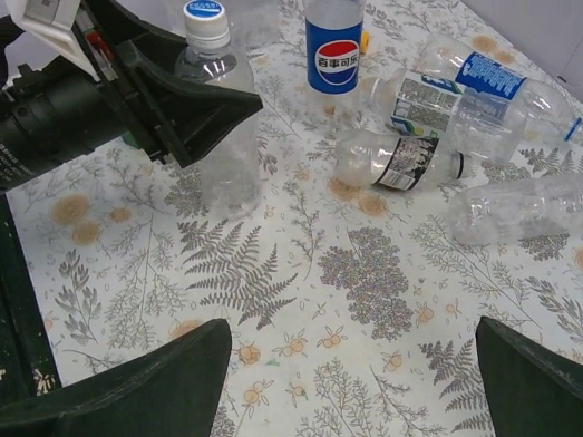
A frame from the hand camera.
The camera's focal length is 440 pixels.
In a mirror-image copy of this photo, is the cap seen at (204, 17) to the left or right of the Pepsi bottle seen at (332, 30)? right
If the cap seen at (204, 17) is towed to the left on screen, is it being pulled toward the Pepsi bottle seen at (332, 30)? no
